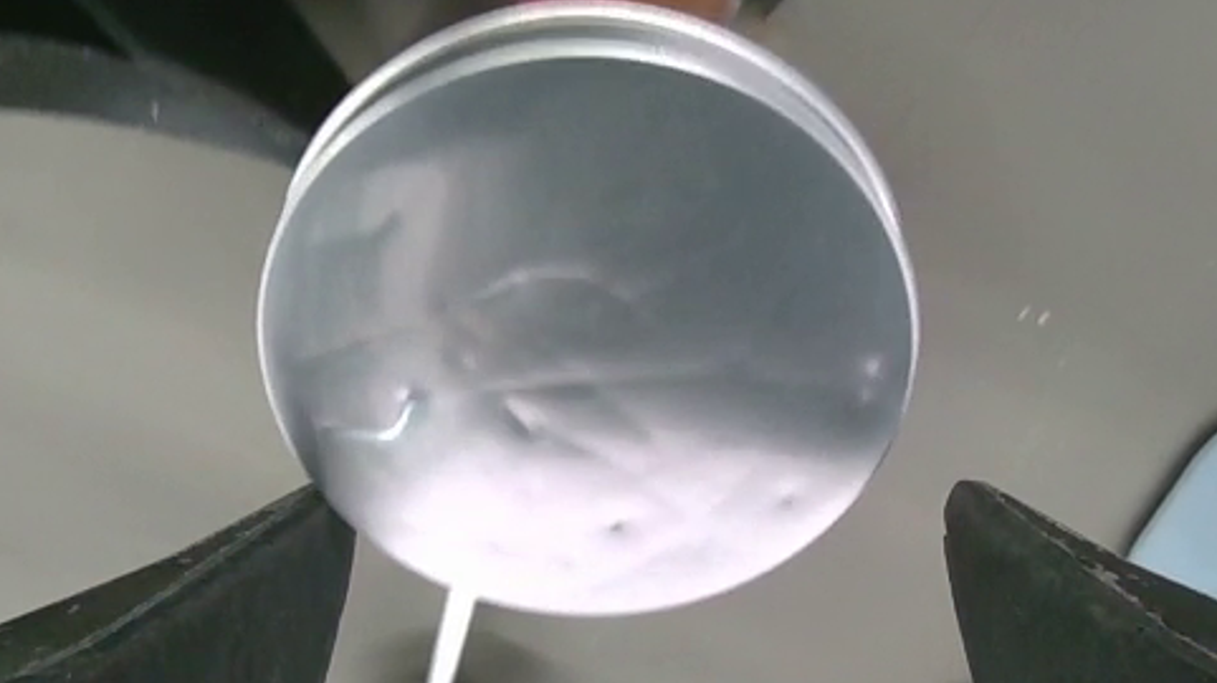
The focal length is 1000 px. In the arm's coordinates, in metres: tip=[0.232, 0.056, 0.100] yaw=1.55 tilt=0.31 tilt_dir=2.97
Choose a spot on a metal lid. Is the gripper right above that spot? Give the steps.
Metal lid: at (588, 307)
Where the gripper would land: (645, 512)
Offset right in the image ≈ -0.007 m
Offset up in the image ≈ 0.041 m
Image right, in the arm's axes = (cos(yaw), sin(yaw)) = (cos(1.55), sin(1.55)) = (0.021, 1.000)
Image up, in the arm's axes = (-sin(yaw), cos(yaw)) = (-1.000, 0.021)
Move = offset right * image right + offset up * image up = -0.007 * (0.021, 1.000) + 0.041 * (-1.000, 0.021) = (-0.041, -0.006) m
Goal = tip + move = (0.232, 0.056) + (-0.041, -0.006) = (0.191, 0.050) m
Length of the move = sqrt((-0.041)^2 + (-0.006)^2) = 0.041 m
Lined up (within 0.02 m)? 0.041 >= 0.02, so no
